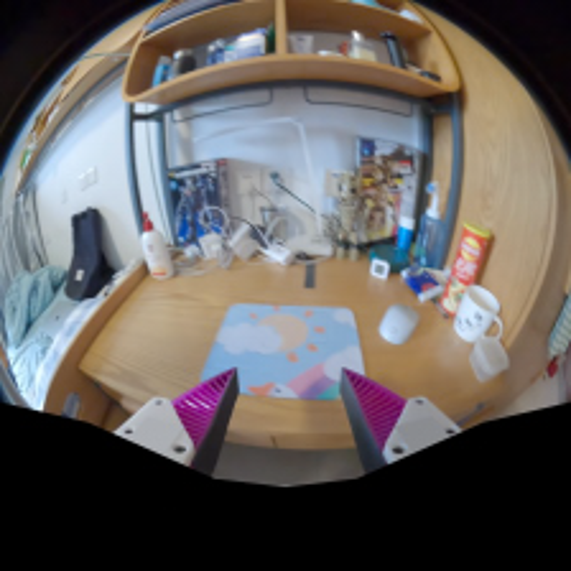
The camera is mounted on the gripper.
the spot at x=215, y=268 camera range - 619 mm
farther item, the spot at x=251, y=340 vs the spot at x=248, y=375 - the spot at x=251, y=340
the spot at x=317, y=391 → the spot at x=304, y=460 length - 824 mm
the spot at x=317, y=391 observed depth - 301 mm
camera depth of the spot at x=169, y=169 - 578 mm
larger camera distance the spot at x=353, y=307 or the spot at x=304, y=460 - the spot at x=304, y=460
distance between the spot at x=353, y=307 and the spot at x=215, y=268 - 392 mm
the spot at x=169, y=169 to the spot at x=248, y=375 straight line - 657 mm
